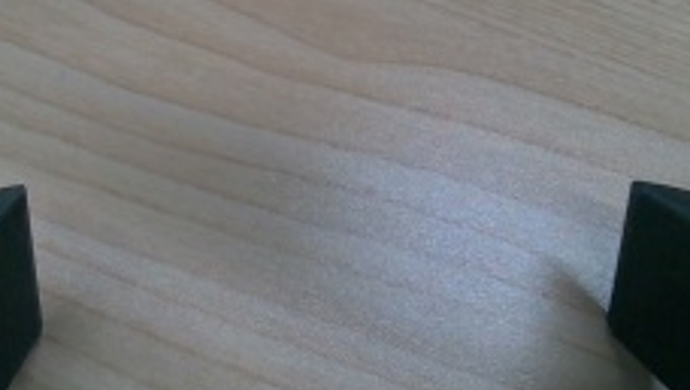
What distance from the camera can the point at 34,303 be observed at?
0.081 m

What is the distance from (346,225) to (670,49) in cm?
6.6

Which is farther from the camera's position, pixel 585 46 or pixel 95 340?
pixel 585 46

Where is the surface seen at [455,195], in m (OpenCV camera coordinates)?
(0.016, 0.000, 0.102)

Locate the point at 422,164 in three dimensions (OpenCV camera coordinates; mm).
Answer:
(12, -5, 104)

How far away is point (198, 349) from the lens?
0.289ft

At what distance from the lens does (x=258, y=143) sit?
0.336ft

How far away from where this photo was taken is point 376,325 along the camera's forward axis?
0.092 meters

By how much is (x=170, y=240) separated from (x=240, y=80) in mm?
30

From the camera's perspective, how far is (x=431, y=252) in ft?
0.322

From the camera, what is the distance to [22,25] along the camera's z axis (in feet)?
0.352

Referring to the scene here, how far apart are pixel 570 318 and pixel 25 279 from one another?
0.072 meters

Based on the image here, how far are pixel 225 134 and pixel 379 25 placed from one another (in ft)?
0.112

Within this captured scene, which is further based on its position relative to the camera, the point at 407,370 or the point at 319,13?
the point at 319,13

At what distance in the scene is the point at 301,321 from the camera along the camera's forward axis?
0.300ft

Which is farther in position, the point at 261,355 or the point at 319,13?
the point at 319,13

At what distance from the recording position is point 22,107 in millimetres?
100

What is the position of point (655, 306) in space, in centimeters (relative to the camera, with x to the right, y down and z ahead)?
(3.5, 1.3, 8.1)

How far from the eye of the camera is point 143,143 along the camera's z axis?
10.0cm

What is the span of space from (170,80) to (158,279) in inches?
1.35

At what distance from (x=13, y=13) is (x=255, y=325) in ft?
0.229
